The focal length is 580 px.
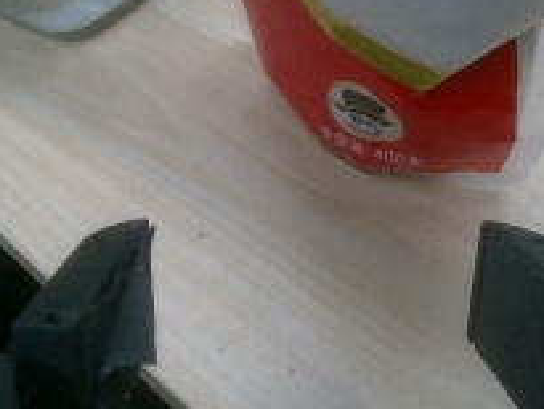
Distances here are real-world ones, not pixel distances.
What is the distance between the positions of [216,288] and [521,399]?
0.299 ft

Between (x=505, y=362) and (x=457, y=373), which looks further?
(x=457, y=373)

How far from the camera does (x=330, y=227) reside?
0.559 feet

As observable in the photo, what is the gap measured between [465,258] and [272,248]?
54mm

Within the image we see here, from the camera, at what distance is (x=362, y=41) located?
13.3 cm

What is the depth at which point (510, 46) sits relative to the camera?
127mm

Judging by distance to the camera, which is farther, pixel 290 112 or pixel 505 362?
pixel 290 112

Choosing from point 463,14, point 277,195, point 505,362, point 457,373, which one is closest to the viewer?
point 505,362

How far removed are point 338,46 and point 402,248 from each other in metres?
0.060

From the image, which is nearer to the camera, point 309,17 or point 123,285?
point 123,285

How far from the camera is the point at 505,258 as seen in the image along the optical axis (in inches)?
3.55

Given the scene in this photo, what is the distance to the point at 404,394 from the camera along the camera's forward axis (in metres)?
0.139

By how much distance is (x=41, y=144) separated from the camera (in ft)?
0.645

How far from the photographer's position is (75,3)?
0.245 meters

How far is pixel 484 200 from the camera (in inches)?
6.87

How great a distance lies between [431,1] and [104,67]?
0.142 meters

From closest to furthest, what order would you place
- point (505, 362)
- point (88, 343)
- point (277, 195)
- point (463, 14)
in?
point (88, 343), point (505, 362), point (463, 14), point (277, 195)

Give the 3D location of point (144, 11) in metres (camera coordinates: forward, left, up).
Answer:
(0.243, 0.053, 0.081)

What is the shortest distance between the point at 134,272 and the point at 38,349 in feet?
0.080

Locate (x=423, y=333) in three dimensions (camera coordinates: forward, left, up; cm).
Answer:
(14.9, -3.9, -3.3)

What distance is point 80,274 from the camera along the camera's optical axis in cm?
7.9

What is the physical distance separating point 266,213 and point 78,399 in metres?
0.113

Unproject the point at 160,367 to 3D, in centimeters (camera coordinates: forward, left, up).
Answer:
(14.5, 2.8, -4.2)
